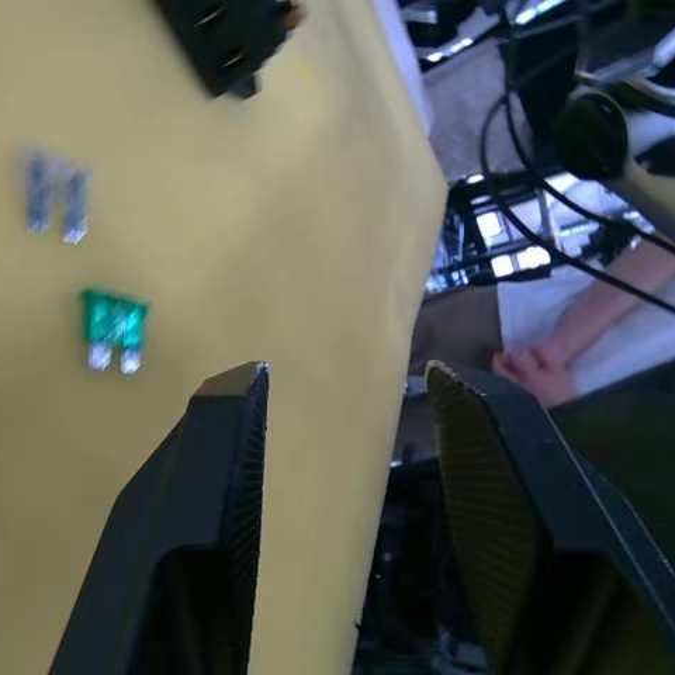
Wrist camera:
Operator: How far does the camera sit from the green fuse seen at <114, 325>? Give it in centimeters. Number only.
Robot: 14
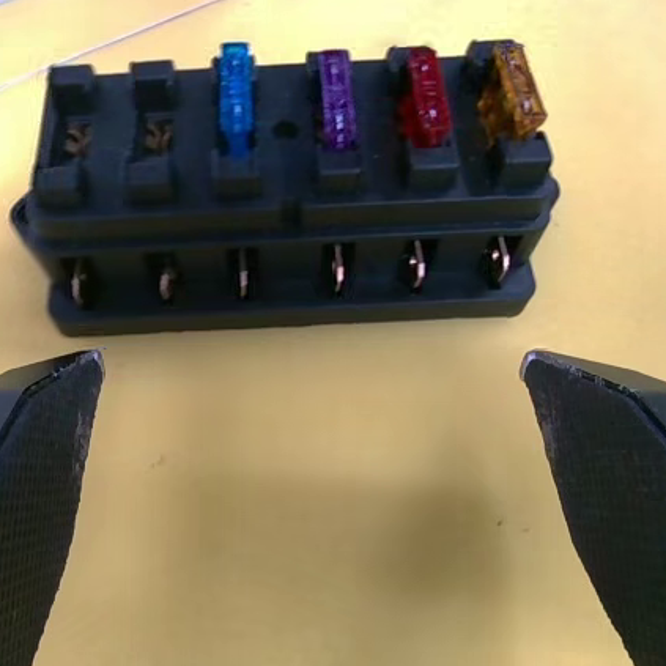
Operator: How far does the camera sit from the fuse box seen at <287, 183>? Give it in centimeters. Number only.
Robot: 11
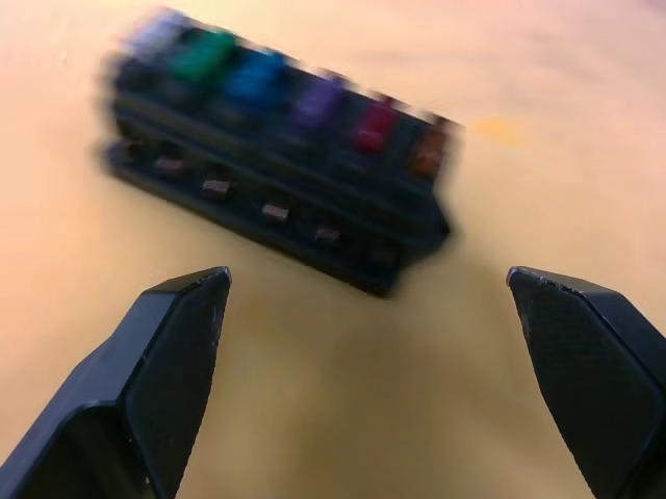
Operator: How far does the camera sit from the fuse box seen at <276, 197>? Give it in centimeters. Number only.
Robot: 12
